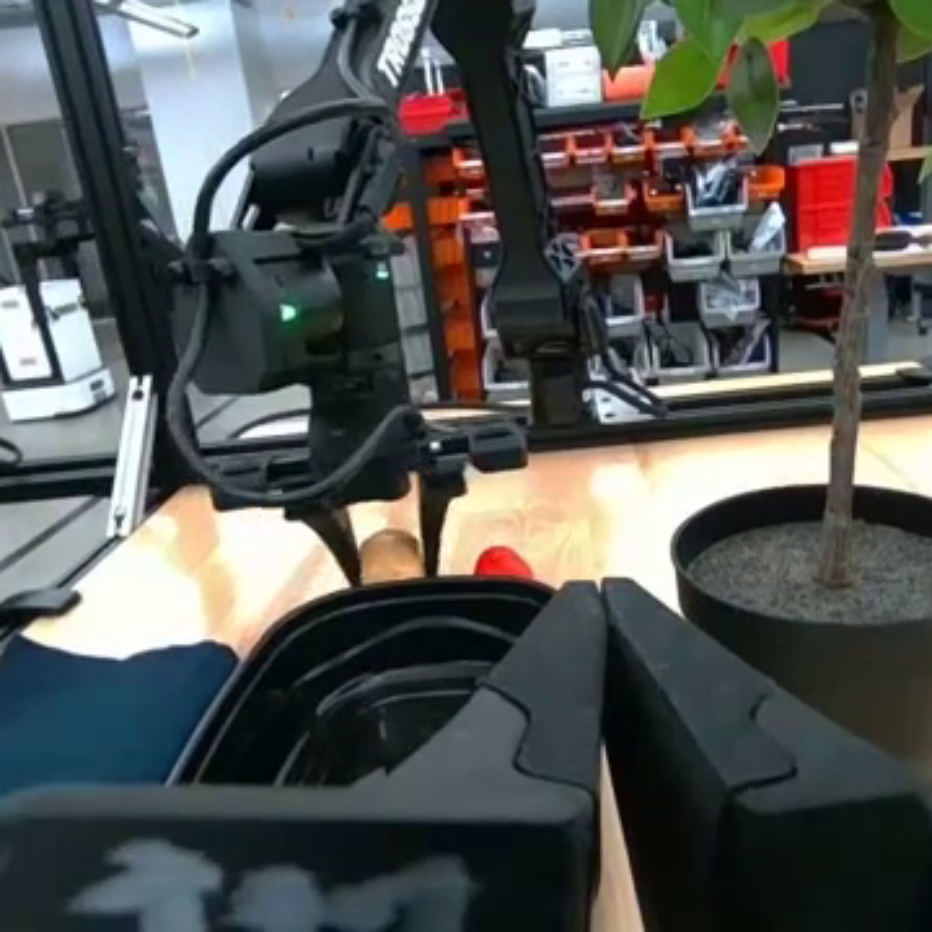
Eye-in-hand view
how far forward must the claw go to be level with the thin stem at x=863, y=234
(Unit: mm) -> 188 mm
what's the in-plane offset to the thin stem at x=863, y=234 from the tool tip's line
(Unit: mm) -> 104 mm to the right and 31 mm up
